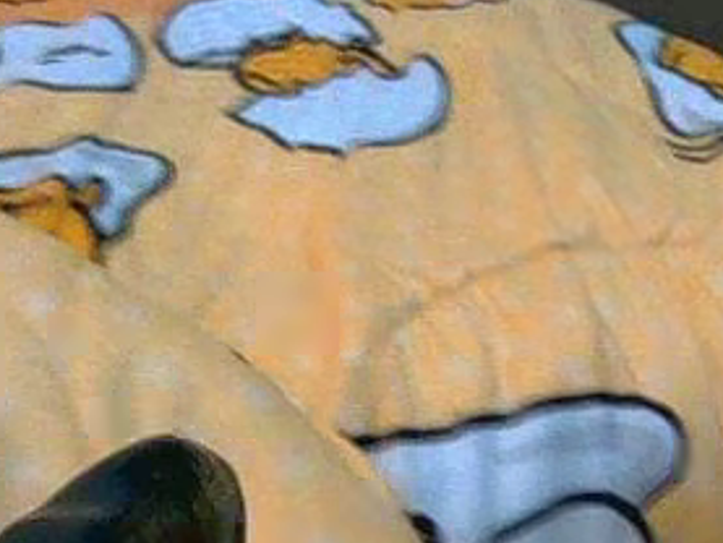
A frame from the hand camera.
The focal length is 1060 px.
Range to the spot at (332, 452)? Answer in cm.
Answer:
I'd say 35.1 cm.
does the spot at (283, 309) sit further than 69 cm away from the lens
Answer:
no
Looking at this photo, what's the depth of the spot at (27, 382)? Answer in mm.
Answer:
It's 331 mm away.
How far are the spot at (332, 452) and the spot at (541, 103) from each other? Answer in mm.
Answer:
I'd say 309 mm.
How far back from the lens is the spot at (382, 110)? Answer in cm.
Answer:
I'd say 57.3 cm.
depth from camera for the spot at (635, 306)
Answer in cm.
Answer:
The spot at (635, 306) sits about 44.8 cm away.
